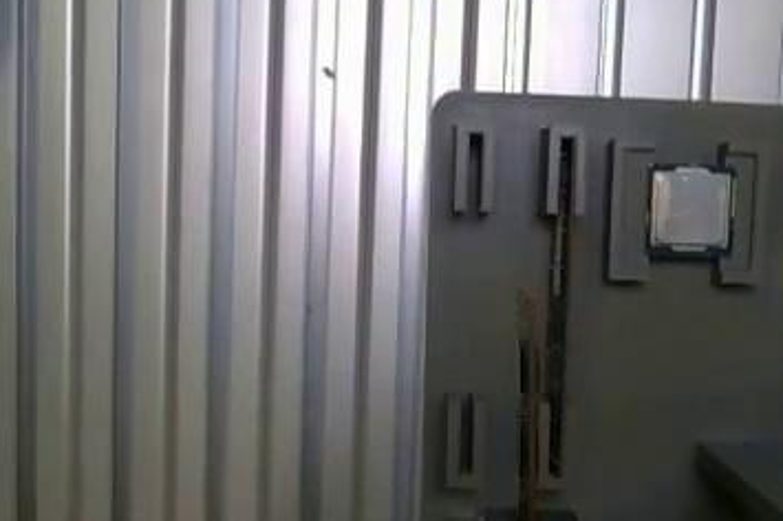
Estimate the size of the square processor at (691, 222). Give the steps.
Physical size: about 3.6 cm
Opposite edges: (691, 166), (691, 257)
Size in pixels = 257 - 166 = 91 px
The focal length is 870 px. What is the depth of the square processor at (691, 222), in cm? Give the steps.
Depth = focal length * physical size / size in pixels = 870 * 3.6 / 91 = 34.4 cm
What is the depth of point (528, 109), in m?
0.356
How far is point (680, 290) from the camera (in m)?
0.365
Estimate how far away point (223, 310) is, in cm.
36.3
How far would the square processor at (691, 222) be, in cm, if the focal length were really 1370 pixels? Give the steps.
Depth = focal length * physical size / size in pixels = 1370 * 3.6 / 91 = 54.2 cm
